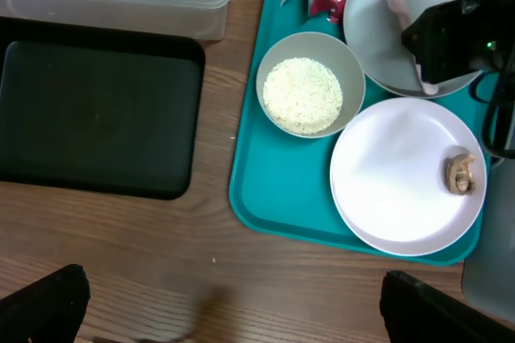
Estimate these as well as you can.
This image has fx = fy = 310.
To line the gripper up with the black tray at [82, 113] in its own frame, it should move 191 millimetres to the left and 32 millimetres down.
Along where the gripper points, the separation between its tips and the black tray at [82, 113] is 307 millimetres.
